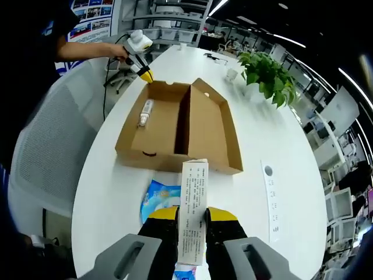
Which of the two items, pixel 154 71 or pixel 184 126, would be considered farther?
pixel 154 71

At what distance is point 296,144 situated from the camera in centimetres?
53.5

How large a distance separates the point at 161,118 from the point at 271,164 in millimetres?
436

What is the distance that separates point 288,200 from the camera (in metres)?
0.330

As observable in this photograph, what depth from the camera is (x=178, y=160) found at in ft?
0.812

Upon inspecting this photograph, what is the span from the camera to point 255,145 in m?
0.428

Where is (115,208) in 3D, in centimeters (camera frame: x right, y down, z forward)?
(-17.9, 13.7, 22.4)

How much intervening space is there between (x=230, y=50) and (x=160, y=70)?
18.262 ft

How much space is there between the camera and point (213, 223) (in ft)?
0.249

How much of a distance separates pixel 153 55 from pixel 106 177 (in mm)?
2640

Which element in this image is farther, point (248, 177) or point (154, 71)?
point (154, 71)

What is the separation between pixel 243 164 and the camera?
0.368m

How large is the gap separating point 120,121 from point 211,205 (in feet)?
1.244

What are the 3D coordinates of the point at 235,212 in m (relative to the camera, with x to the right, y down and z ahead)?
(0.113, 0.165, 0.283)

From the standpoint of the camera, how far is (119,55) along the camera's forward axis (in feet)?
0.839

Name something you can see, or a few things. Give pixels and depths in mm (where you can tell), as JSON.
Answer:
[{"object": "potted plant", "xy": [265, 73], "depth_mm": 421}, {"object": "brown shoe box", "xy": [201, 125], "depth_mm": 316}, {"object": "small white cup", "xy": [231, 74], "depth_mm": 644}, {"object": "grey chair", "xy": [52, 145]}, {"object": "clear plastic bottle", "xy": [145, 112]}, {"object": "long white printed packet", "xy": [192, 204], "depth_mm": 111}]

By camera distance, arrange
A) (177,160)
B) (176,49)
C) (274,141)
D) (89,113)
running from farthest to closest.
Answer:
1. (176,49)
2. (274,141)
3. (89,113)
4. (177,160)

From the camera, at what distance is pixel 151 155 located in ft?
0.772
